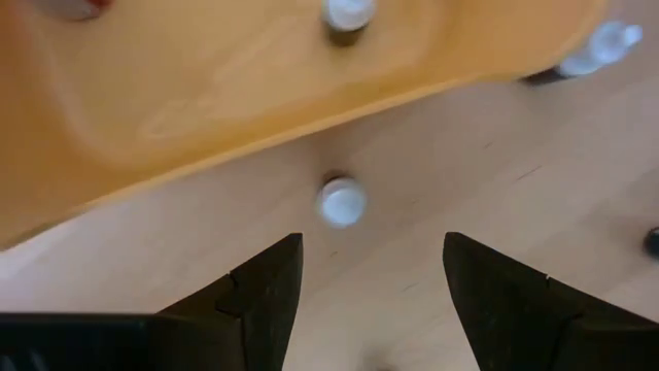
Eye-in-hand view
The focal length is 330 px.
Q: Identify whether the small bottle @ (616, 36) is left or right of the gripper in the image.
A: right
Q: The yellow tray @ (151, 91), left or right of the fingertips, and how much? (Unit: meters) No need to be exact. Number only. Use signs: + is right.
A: -0.09
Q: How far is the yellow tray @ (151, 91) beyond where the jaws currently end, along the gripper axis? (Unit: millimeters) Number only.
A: 52
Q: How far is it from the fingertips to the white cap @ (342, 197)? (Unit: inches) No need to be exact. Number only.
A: 1
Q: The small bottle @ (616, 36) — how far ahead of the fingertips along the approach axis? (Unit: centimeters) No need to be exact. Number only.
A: 4
